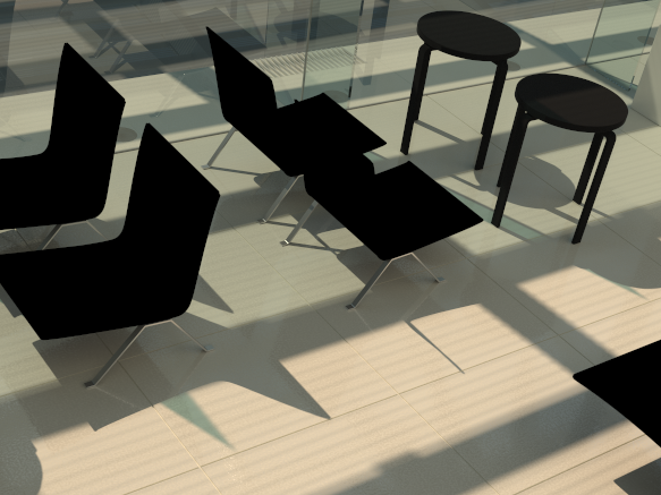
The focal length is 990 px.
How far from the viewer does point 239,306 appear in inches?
213

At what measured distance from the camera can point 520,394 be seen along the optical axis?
5071 millimetres

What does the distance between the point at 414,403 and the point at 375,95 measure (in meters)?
3.28

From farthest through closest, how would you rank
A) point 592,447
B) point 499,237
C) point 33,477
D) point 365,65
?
point 365,65
point 499,237
point 592,447
point 33,477

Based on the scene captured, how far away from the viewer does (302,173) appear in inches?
241

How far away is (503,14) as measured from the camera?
7.97m

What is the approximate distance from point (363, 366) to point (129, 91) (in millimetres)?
2447

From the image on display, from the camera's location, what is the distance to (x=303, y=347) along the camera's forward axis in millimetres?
5180

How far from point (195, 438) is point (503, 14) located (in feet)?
15.4

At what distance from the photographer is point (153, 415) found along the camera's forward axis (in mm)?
4609

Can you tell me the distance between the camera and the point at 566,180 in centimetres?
709

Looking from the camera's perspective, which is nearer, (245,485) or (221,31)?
(245,485)

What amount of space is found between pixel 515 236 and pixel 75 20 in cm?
285

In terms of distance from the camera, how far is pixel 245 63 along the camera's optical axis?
5867 millimetres

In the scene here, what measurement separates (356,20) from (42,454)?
3.48 m

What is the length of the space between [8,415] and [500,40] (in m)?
4.03

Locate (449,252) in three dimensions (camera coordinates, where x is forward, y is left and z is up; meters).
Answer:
(6.13, -0.72, -0.03)

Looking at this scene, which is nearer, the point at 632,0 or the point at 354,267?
the point at 354,267

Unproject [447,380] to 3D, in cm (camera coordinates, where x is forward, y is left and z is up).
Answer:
(510, -60, -67)

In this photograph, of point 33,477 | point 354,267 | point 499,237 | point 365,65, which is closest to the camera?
point 33,477

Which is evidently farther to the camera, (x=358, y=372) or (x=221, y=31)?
(x=221, y=31)

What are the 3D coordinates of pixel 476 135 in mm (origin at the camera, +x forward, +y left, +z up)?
(7477, -1050, 774)

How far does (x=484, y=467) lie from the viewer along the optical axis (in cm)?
458
